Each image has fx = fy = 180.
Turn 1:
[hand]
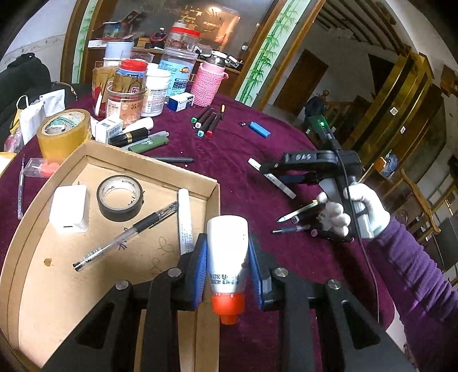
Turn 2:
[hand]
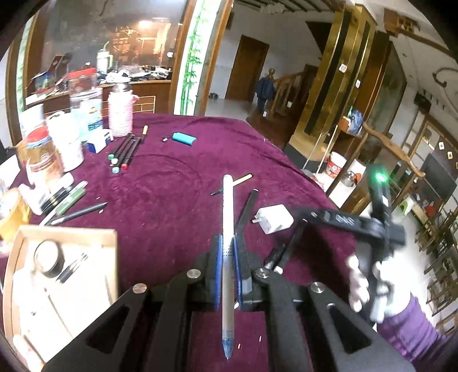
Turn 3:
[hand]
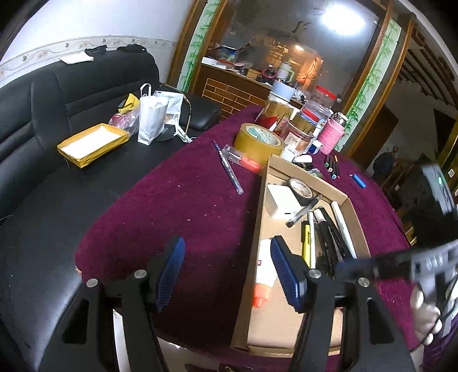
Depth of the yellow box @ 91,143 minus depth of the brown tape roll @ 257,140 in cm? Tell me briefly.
27.5 cm, approximately.
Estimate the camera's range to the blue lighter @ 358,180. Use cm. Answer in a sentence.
The camera is 58.0 cm from the blue lighter @ 358,180.
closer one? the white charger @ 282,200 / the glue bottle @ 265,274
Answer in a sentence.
The nearer one is the glue bottle.
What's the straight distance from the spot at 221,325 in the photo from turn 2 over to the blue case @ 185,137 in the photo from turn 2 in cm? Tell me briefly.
47.6 cm or so.
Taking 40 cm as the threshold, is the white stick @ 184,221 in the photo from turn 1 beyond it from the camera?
No
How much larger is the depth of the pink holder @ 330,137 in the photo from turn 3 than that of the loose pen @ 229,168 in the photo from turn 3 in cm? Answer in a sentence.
The gap is 27.7 cm.
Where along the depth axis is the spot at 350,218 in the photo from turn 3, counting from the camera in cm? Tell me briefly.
Approximately 28.8 cm.
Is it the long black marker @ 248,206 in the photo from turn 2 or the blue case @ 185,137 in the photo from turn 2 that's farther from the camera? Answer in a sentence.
I'd go with the blue case.
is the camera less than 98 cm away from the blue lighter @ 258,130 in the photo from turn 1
Yes
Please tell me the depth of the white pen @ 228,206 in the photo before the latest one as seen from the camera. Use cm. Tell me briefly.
14.3 cm or so.
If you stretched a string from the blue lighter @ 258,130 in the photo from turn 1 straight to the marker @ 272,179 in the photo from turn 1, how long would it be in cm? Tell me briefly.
About 23.3 cm, straight-line.
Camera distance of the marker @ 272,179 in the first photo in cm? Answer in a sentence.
The camera is 36.2 cm from the marker @ 272,179 in the first photo.
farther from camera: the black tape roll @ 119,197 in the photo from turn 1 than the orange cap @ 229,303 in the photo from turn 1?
Yes
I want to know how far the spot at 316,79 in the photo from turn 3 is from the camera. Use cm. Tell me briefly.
Looks like 110.8 cm.
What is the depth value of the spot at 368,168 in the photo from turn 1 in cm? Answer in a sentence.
It's roughly 173.8 cm from the lens.
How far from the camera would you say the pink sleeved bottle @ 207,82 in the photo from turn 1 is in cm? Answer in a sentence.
It's roughly 44.4 cm from the lens.
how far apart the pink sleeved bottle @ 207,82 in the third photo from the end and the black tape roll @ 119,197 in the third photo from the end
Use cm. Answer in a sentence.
My estimate is 42.2 cm.
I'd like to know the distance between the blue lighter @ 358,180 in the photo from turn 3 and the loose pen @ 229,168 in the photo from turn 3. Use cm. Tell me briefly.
Just about 60.4 cm.
